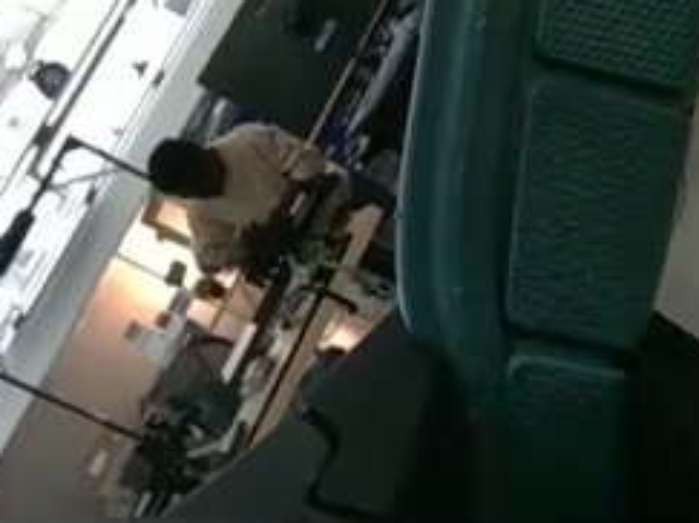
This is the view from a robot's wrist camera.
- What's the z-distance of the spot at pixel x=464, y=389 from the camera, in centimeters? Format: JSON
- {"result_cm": 8.4}
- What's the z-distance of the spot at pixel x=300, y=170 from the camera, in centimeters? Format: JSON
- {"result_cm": 323.9}
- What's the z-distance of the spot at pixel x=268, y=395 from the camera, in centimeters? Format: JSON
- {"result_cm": 306.1}
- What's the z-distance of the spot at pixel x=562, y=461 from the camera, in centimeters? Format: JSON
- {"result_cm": 8.4}
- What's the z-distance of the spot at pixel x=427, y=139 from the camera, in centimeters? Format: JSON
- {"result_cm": 8.3}
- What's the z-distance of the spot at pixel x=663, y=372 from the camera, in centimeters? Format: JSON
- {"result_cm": 8.3}
